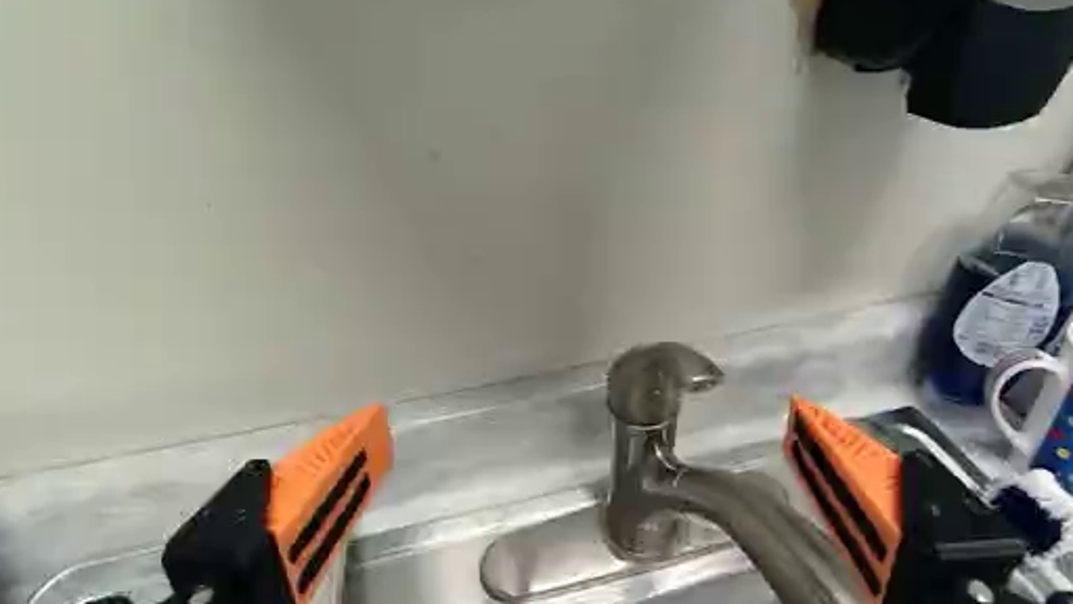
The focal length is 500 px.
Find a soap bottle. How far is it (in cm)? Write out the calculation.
Position in the image: (1013, 286)
Endpoints: (957, 400), (1069, 177)
Apparent size = √((1069 − 957)² + (400 − 177)²) = 250 px
True size ≈ 21.4 cm
Distance from the camera = focal length × true size / apparent size = 500 × 21.4 / 250 = 42.8 cm
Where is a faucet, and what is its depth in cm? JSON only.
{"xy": [659, 489], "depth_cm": 30.8}
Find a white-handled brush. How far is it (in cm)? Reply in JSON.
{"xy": [1059, 527], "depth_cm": 35.5}
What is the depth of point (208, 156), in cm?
27.9
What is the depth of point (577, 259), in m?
0.377
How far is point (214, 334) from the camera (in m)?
0.342
